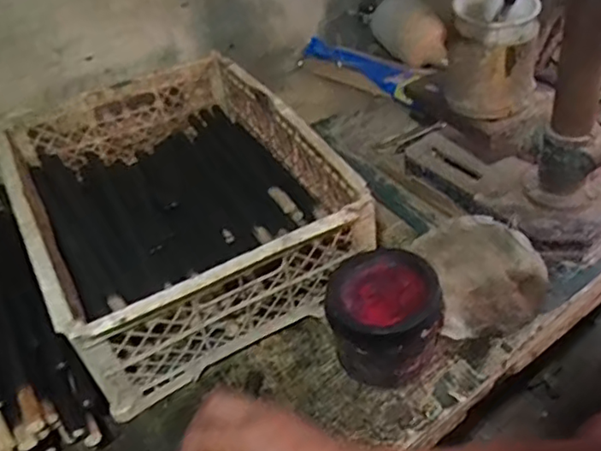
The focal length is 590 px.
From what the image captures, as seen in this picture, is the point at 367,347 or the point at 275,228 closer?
the point at 367,347

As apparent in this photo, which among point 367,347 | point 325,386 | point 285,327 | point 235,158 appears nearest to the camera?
point 367,347

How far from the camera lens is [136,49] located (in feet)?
3.045

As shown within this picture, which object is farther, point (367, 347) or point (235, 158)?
point (235, 158)

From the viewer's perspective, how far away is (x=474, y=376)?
579 mm

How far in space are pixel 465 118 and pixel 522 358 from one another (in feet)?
0.907

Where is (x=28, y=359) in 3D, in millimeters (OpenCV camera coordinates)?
(-253, 125, 587)

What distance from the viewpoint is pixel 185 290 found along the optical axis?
21.19 inches

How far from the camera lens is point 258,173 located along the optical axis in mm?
768

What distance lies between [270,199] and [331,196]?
0.260ft

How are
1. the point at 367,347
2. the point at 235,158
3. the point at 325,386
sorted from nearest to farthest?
the point at 367,347 → the point at 325,386 → the point at 235,158

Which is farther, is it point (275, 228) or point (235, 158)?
point (235, 158)

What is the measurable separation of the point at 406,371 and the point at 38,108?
2.122 ft

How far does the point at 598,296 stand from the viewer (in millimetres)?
642

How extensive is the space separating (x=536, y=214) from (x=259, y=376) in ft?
1.203

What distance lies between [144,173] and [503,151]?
1.519 feet

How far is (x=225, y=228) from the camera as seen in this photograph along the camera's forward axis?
27.61 inches

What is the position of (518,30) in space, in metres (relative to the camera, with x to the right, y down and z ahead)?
(0.226, -0.203, 0.598)

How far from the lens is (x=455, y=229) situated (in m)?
0.715

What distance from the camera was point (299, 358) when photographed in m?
0.627

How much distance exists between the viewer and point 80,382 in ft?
1.857

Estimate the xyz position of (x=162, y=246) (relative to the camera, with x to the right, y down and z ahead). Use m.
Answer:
(-0.156, 0.023, 0.696)

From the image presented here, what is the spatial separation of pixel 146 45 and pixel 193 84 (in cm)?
10.5
